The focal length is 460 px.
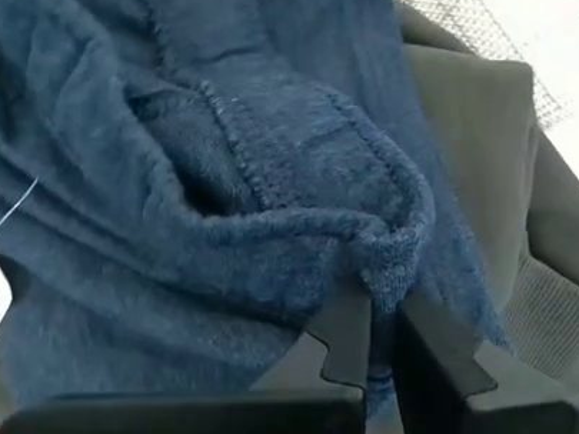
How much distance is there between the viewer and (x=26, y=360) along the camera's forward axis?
146mm

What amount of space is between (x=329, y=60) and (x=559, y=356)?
0.148m

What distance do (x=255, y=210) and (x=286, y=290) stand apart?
2.1 centimetres

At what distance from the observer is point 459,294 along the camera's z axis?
10.5 centimetres

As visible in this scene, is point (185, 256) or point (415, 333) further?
point (185, 256)

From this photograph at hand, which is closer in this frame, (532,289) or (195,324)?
(195,324)

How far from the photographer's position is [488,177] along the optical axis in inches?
5.74

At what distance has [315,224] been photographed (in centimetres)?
10.2

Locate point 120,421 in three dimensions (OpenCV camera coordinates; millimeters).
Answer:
(-13, 16, 37)

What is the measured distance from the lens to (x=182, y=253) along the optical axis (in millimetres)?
117

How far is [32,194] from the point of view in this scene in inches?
5.52

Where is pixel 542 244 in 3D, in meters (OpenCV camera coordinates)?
(0.118, 0.013, 0.205)

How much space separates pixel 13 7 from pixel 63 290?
8.4 cm

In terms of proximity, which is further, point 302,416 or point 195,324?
point 195,324

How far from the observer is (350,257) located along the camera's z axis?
0.327 ft

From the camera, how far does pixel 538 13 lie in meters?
0.201

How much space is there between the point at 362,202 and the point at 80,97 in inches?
3.24
